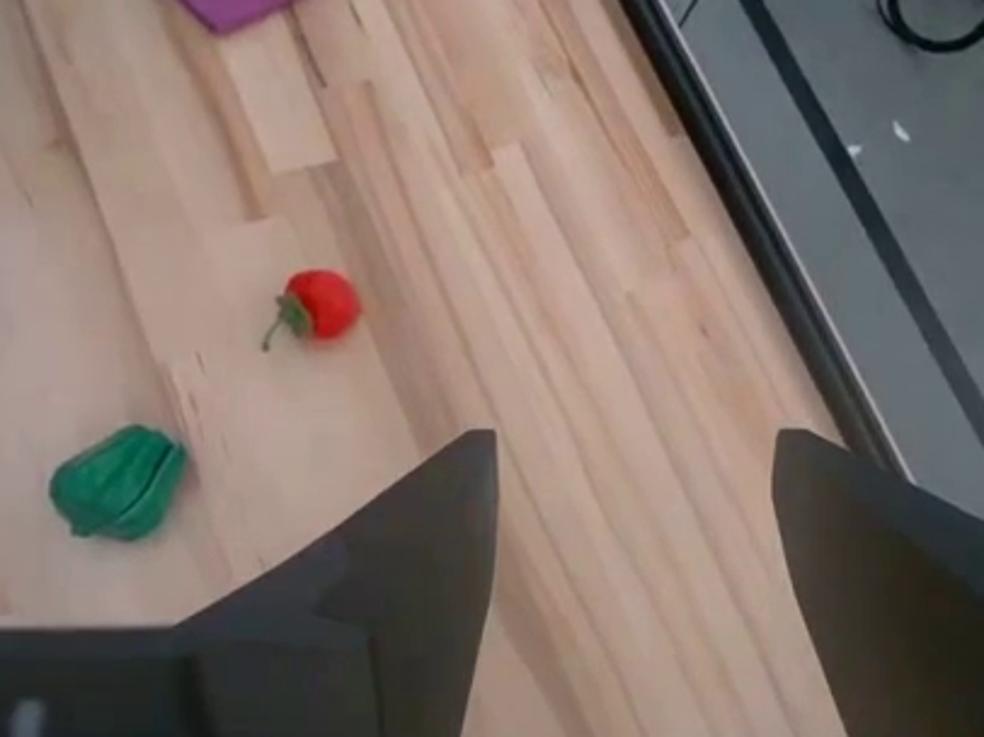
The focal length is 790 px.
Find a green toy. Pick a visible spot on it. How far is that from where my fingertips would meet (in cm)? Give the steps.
Where the fingertips would meet: at (648, 452), depth ≈ 10.9 cm
Green toy: at (112, 486), depth ≈ 35.9 cm
Forward = object depth − fingertip depth = 35.9 − 10.9 = 25.0 cm
Right of the fingertips ≈ -22.3 cm
Down from the fingertips ≈ 5.9 cm
Distance = √(forward² + right² + down²) = √(25.0² + (-22.3)² + 5.9²) = 34.0 cm
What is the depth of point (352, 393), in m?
0.448
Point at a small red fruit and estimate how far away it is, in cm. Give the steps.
Position in the image: (318, 304)
Edges: (301, 272), (313, 336)
Apparent size = √((313 − 301)² + (336 − 272)²) = 65 px
Actual size ≈ 3.6 cm
Distance = focal length × actual size / apparent size = 790 × 3.6 / 65 = 43.8 cm
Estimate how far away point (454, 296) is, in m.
0.487
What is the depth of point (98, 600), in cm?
37.7
